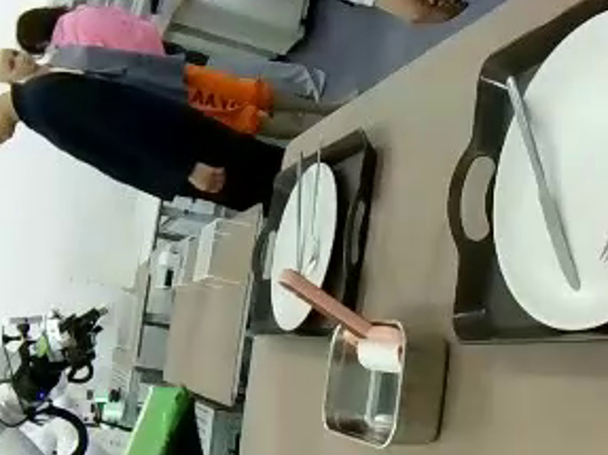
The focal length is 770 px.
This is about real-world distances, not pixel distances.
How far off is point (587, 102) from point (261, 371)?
2.742ft

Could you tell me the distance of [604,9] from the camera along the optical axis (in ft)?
1.96

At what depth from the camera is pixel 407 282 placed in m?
0.86

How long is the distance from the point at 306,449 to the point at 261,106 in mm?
2657

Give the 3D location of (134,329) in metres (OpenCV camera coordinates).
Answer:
(-0.965, 0.571, 4.274)

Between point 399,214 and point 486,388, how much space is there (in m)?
0.30

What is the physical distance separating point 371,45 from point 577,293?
132.57 inches

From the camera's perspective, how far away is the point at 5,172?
4.89m

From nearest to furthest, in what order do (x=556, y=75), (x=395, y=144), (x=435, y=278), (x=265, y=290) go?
(x=556, y=75)
(x=435, y=278)
(x=395, y=144)
(x=265, y=290)

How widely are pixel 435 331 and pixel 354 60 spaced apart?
3.34 m

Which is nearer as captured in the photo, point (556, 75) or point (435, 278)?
point (556, 75)

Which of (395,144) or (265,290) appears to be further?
(265,290)

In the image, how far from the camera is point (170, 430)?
0.14m

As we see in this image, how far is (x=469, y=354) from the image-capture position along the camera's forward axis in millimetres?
714

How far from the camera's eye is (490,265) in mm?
701

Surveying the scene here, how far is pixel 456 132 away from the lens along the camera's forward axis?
32.59 inches

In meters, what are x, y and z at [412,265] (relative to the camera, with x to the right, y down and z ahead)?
(0.120, 0.043, 0.858)

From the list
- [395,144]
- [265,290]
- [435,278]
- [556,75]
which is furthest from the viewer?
[265,290]

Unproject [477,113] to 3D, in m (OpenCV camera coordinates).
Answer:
(0.172, -0.114, 0.748)

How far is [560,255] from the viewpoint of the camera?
59.3cm

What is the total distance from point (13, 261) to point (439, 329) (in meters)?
4.54

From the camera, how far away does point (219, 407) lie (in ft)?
7.24
